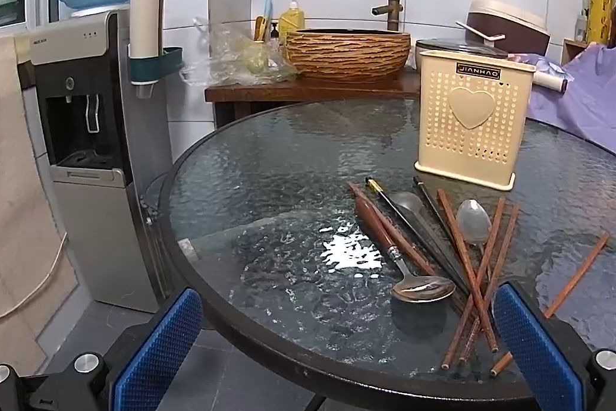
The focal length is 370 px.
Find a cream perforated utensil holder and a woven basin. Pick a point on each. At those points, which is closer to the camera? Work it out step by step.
Cream perforated utensil holder: at (475, 120), depth ≈ 41.8 cm
Woven basin: at (347, 55), depth ≈ 94.4 cm
Comparison: 41.8 < 94.4
Answer: cream perforated utensil holder
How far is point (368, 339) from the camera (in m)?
0.231
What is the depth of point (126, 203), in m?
0.865
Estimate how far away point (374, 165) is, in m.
0.499
